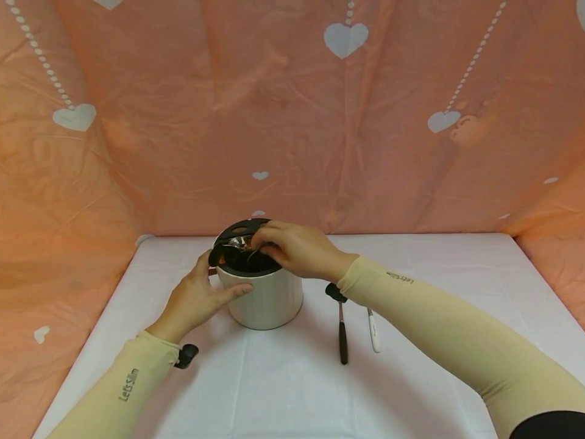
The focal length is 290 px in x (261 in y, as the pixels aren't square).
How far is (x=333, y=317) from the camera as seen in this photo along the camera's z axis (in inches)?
23.97

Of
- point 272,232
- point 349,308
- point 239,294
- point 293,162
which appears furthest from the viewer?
point 349,308

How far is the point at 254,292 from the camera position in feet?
1.58

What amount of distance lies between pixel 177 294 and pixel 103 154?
0.33m

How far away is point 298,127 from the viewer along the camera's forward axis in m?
0.50

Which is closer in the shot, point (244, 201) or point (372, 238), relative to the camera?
point (244, 201)

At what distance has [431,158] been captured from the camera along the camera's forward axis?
0.57 m

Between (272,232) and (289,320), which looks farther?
(289,320)

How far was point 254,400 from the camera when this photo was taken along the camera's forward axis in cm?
50.1

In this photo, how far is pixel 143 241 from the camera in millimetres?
792

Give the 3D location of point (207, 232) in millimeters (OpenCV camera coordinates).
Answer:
(-227, 39, 787)

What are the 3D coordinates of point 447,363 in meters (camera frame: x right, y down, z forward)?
(0.173, 0.180, 0.314)

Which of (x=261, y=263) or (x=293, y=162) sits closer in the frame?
(x=261, y=263)

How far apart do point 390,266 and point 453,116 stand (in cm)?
38.6

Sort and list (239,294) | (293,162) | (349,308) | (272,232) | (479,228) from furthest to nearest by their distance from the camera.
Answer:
(479,228)
(349,308)
(293,162)
(239,294)
(272,232)

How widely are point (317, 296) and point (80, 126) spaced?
56.8 centimetres

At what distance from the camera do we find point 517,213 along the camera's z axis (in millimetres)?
707

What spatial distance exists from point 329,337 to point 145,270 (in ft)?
1.54

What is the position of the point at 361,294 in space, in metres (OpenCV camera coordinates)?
(0.089, 0.107, 0.368)

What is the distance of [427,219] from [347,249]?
0.755 feet

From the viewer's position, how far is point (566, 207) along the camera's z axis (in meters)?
0.63

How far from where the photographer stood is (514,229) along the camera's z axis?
0.76m

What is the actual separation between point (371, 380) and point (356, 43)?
60.2 centimetres
